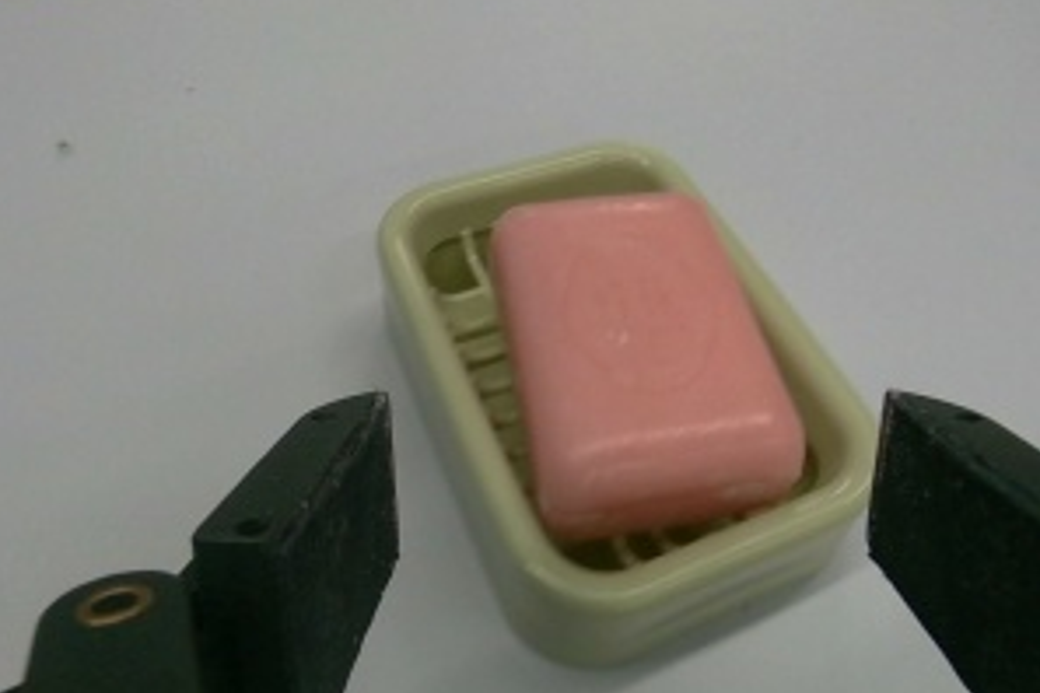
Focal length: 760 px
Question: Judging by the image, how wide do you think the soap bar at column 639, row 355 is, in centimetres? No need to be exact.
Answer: 5 cm

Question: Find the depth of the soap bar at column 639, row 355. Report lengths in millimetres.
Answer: 154 mm

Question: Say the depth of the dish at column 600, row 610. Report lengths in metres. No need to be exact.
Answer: 0.14 m

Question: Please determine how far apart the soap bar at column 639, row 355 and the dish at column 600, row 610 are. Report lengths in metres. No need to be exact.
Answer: 0.05 m

